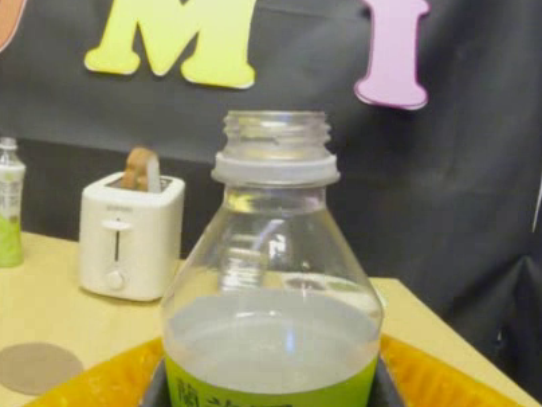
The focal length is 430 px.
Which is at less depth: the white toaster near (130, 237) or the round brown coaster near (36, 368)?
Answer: Pretty sure it's the round brown coaster.
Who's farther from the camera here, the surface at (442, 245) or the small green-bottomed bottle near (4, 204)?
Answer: the surface at (442, 245)
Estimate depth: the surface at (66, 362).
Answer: Roughly 37.0 centimetres from the viewpoint.
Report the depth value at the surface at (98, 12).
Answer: Depth: 72.6 centimetres.
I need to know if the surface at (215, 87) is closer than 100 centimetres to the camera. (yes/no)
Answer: Yes.
